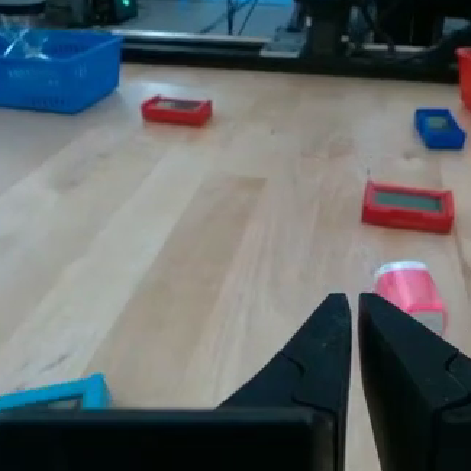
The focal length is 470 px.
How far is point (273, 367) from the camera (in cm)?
6.9
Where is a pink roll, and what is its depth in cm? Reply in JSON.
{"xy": [405, 284], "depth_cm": 23.0}
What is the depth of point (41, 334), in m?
0.24
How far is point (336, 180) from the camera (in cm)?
37.6
